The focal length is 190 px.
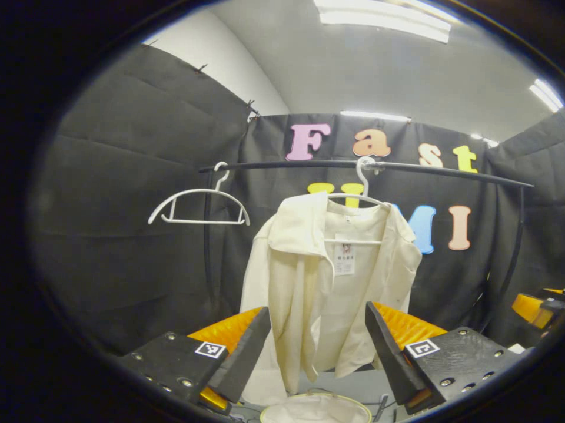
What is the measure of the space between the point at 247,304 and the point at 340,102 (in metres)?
3.352

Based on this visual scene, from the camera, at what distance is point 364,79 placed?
179.1 centimetres

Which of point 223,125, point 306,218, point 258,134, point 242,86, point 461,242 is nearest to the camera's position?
point 306,218

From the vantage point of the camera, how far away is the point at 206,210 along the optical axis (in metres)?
0.576

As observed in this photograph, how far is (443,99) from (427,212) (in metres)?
2.384

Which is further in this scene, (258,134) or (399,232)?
(258,134)

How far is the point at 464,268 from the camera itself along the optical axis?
710mm

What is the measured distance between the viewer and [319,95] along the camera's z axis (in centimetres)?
248.8

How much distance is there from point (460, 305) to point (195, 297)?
173.5cm

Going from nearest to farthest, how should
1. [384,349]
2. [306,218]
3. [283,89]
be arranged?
[384,349]
[306,218]
[283,89]

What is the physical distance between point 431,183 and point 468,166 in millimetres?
393

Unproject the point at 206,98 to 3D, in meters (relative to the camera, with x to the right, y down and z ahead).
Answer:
(-0.526, -0.799, 0.919)

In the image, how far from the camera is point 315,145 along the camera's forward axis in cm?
124.9

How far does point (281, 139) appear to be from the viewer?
1.339m

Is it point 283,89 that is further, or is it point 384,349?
point 283,89

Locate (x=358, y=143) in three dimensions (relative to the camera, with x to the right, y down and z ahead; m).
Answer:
(0.506, -0.544, 1.150)

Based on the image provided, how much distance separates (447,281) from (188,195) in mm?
1652

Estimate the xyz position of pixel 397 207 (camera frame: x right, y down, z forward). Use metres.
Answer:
(0.672, -0.033, 0.957)

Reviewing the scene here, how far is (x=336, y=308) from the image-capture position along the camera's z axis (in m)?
0.366

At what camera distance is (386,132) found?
1082mm

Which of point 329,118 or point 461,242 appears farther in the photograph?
point 329,118

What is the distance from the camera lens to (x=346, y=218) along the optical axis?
0.388 m

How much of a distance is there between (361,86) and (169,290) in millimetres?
3256
